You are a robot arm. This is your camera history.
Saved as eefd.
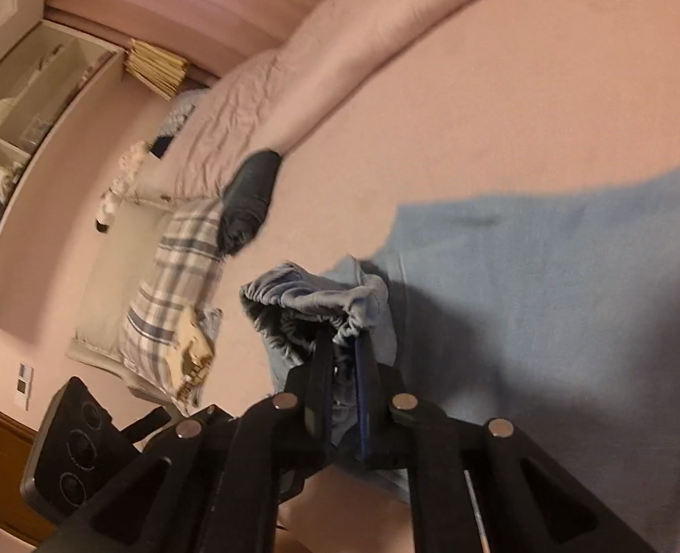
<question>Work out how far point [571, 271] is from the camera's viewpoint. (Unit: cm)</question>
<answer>I'd say 14.6 centimeters.</answer>
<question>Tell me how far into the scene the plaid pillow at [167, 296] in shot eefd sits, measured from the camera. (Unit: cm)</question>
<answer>It's roughly 84.9 centimeters from the lens.</answer>
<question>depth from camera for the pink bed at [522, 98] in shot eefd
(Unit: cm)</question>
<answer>I'd say 21.1 centimeters.</answer>
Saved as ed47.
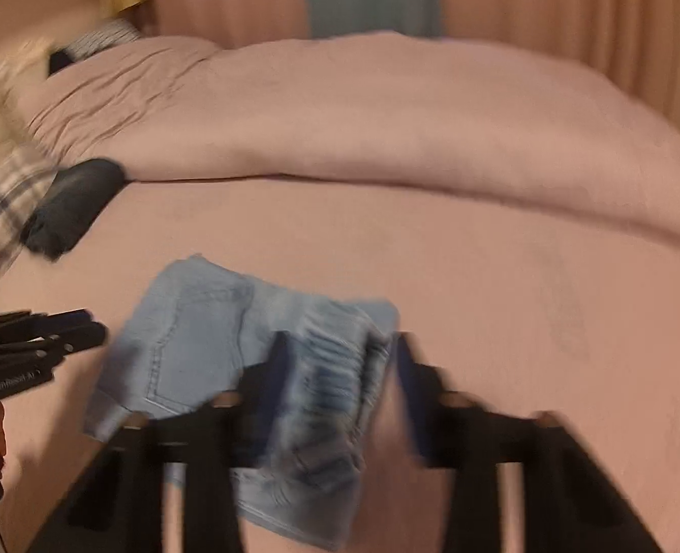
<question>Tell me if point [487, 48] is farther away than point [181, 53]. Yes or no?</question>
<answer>no</answer>
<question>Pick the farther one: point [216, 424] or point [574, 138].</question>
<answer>point [574, 138]</answer>
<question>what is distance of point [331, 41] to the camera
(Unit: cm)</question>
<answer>Approximately 74.0 centimeters.</answer>
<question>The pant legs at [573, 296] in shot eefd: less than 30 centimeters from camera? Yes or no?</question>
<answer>yes</answer>
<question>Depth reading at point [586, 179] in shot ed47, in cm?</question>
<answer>Its depth is about 24.8 centimeters.</answer>
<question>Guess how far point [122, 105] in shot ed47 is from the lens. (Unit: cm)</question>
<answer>That's 65.6 centimeters.</answer>
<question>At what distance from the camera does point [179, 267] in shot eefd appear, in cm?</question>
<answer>I'd estimate 86.2 centimeters.</answer>
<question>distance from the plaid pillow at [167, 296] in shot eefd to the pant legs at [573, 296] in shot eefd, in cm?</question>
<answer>That's roughly 96.2 centimeters.</answer>
